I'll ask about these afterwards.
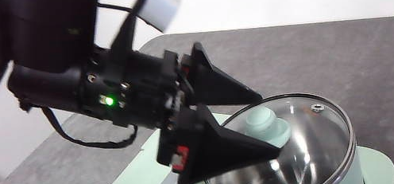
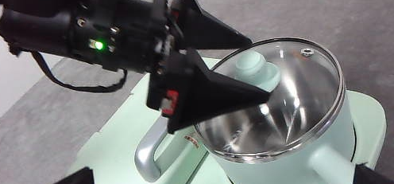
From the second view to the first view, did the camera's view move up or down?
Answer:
up
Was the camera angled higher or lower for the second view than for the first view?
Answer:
lower
